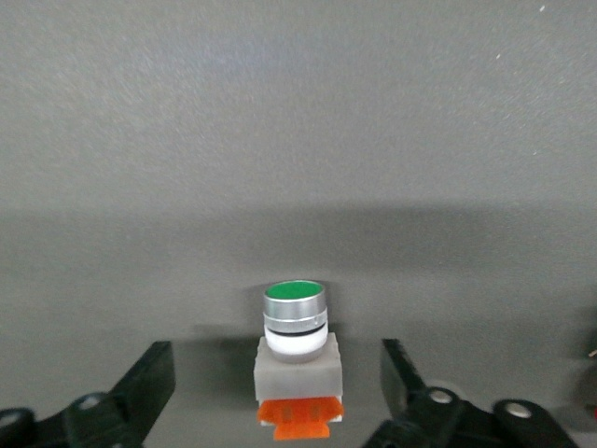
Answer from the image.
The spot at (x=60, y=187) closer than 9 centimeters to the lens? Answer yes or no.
no

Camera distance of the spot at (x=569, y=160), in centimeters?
16 centimeters

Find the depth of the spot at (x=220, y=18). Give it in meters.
0.15 meters

